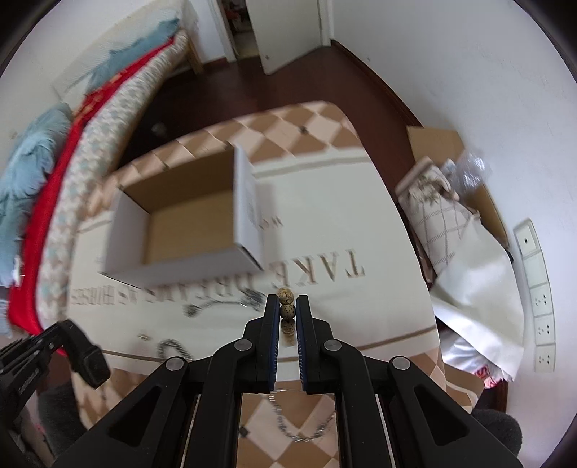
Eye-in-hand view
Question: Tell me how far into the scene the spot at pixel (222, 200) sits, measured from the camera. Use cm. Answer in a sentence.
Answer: The spot at pixel (222, 200) lies at roughly 27.5 cm from the camera.

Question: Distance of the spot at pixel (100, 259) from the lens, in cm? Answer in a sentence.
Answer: The spot at pixel (100, 259) appears at a camera distance of 27.8 cm.

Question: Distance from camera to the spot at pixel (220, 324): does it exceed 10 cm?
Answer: yes

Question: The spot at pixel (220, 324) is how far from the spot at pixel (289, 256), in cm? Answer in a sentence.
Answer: The vector from the spot at pixel (289, 256) to the spot at pixel (220, 324) has a length of 10.4 cm.

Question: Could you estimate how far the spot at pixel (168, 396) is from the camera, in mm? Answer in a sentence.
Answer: The camera is separated from the spot at pixel (168, 396) by 45 mm.

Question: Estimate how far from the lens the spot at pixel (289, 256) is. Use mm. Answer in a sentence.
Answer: The spot at pixel (289, 256) has a depth from the camera of 237 mm.

